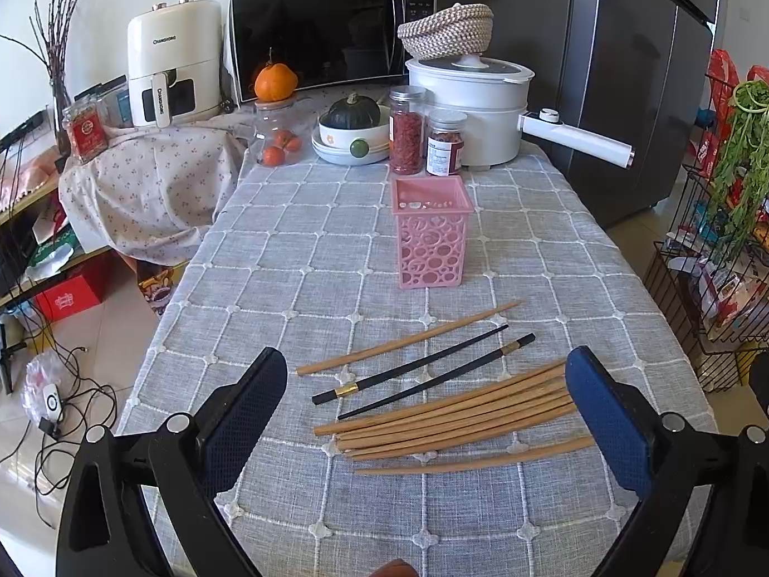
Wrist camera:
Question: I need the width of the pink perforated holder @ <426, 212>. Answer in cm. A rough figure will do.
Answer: 7 centimetres.

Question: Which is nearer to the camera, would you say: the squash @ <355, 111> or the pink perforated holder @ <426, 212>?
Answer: The pink perforated holder.

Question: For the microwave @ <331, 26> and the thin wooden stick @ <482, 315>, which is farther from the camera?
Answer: The microwave.

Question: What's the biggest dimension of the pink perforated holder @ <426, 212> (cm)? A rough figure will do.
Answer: 12 centimetres.

